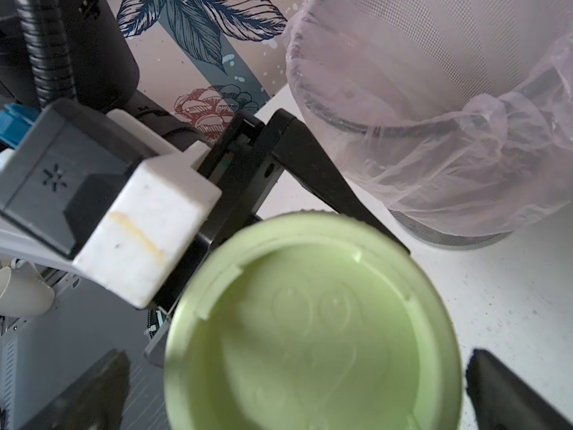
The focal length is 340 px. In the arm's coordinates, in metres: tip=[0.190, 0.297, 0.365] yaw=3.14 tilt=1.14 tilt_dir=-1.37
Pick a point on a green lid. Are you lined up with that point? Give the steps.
Green lid: at (311, 346)
Where the gripper would land, going straight down: (300, 368)
Gap right in the picture ≈ 0.004 m
Gap up in the picture ≈ 0.005 m
Picture right, in the arm's axes = (cos(yaw), sin(yaw)) = (cos(3.14), sin(3.14)) = (-1.000, 0.002)
Picture up, in the arm's axes = (-sin(yaw), cos(yaw)) = (-0.002, -1.000)
Move = gap right × picture right + gap up × picture up = 0.004 × (-1.000, 0.002) + 0.005 × (-0.002, -1.000) = (-0.004, -0.005) m
Goal = tip + move = (0.190, 0.297) + (-0.004, -0.005) = (0.186, 0.292) m
Distance to move = √((-0.004)² + (-0.005)²) = 0.006 m
Lined up (within 0.02 m)? 0.006 < 0.02, so yes
